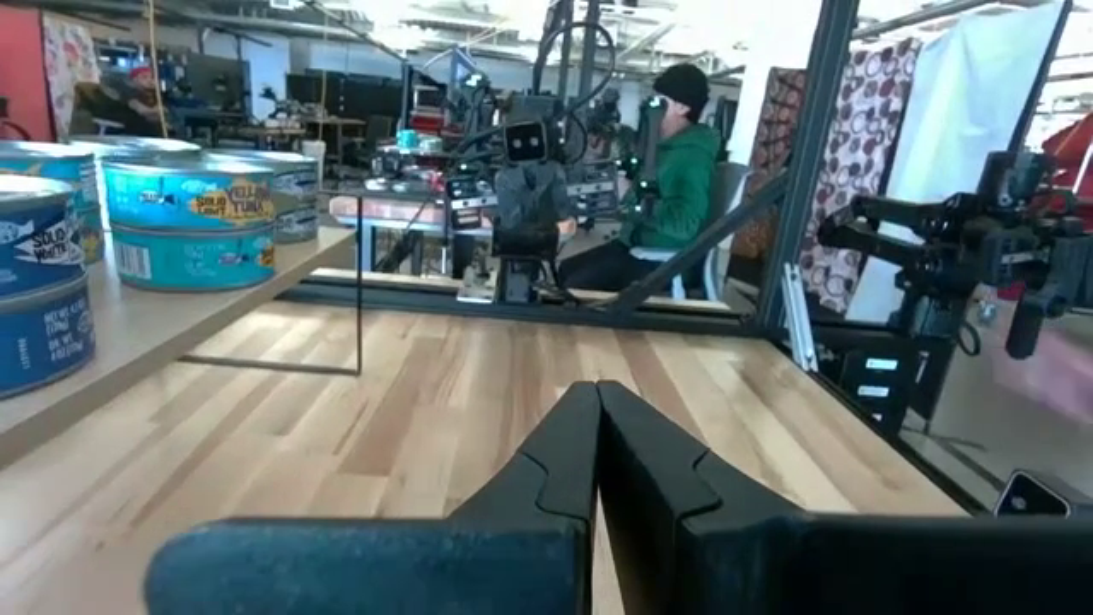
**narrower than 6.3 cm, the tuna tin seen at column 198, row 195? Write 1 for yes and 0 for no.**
1

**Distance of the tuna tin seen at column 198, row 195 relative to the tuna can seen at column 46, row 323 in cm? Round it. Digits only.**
13

